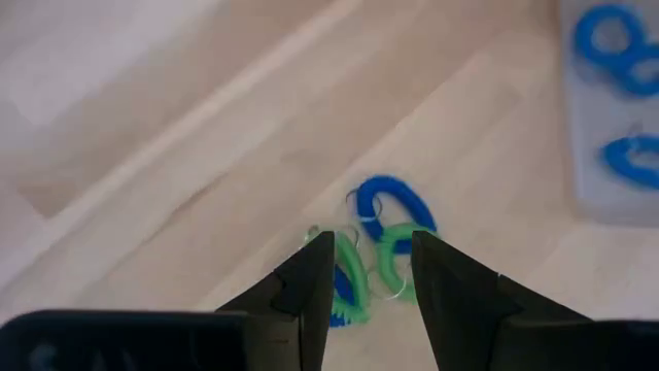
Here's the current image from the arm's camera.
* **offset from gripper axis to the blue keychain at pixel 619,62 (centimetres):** right: 21 / up: 6
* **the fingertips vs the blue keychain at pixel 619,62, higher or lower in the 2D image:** lower
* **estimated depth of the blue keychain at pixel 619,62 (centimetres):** 25
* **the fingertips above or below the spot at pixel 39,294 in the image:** above
